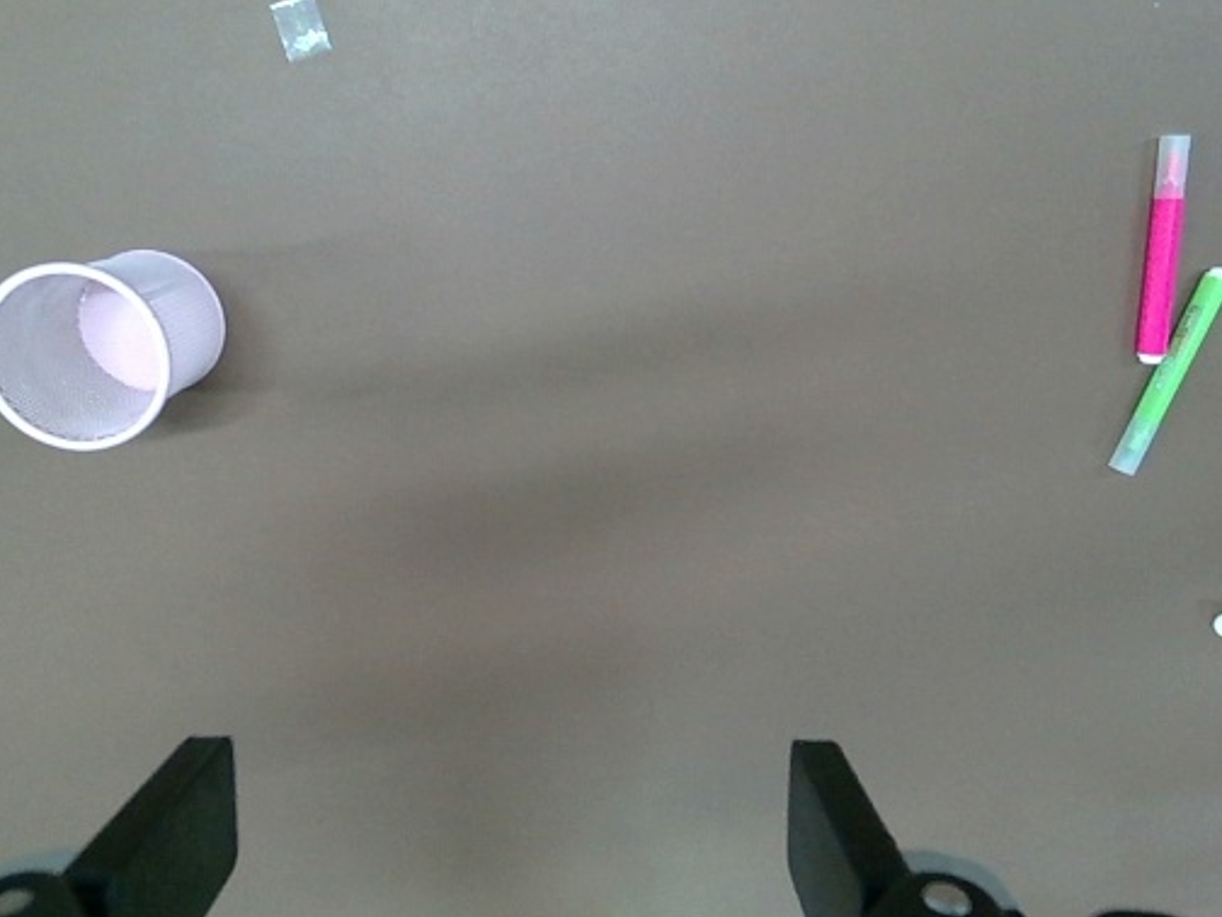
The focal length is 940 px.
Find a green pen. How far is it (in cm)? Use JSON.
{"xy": [1169, 369], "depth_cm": 55.0}
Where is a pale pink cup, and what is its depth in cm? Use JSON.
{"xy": [95, 345], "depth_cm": 52.5}
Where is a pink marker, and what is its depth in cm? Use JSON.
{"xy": [1160, 248], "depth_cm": 53.3}
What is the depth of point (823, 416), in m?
0.560
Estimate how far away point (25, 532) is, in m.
0.559
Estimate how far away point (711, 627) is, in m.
0.593
